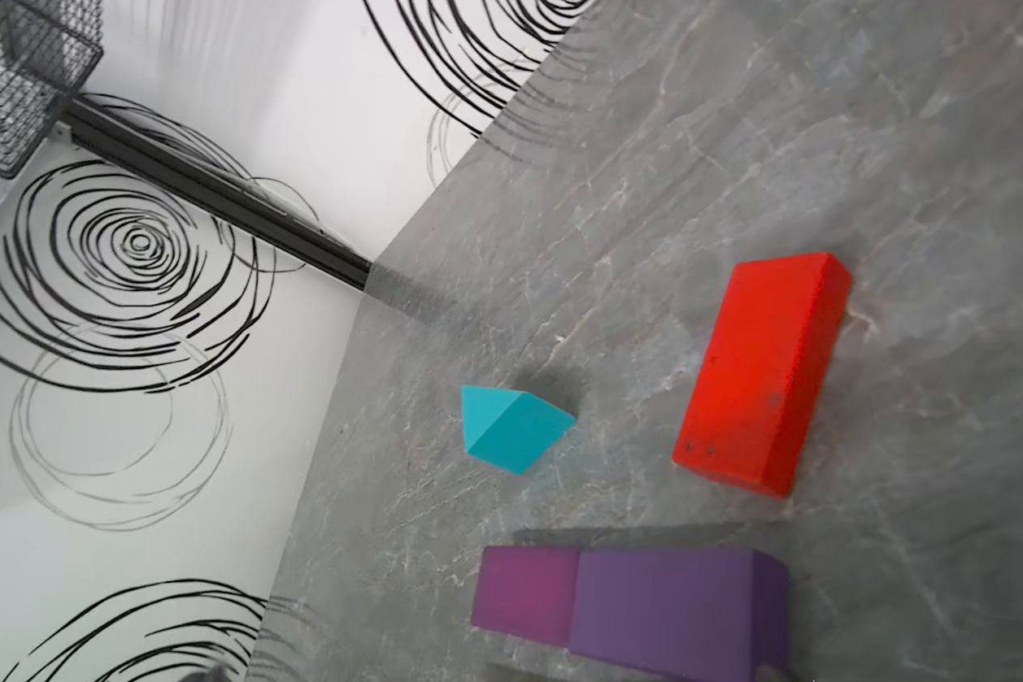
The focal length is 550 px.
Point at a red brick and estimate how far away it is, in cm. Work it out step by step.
Position in the image: (780, 317)
Opposite edges: (728, 483), (796, 256)
Size in the image = sqrt((796 - 728)^2 + (483 - 256)^2) = 237 px
Actual size: about 6.1 cm
Depth = focal length * actual size / size in the image = 550 * 6.1 / 237 = 14.2 cm
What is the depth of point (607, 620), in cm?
15.8
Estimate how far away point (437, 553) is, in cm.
28.7
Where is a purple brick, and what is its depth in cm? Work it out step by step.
Position in the image: (677, 612)
Opposite edges: (576, 598), (788, 627)
Size in the image = sqrt((788 - 576)^2 + (627 - 598)^2) = 214 px
Actual size: about 5.9 cm
Depth = focal length * actual size / size in the image = 550 * 5.9 / 214 = 15.2 cm
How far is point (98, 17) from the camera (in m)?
0.508
